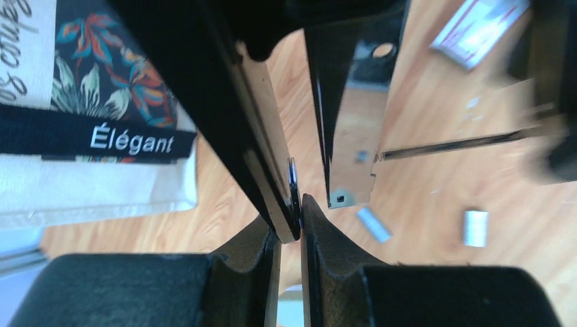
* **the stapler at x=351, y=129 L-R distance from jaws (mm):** right: 17
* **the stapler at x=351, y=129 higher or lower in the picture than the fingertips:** higher
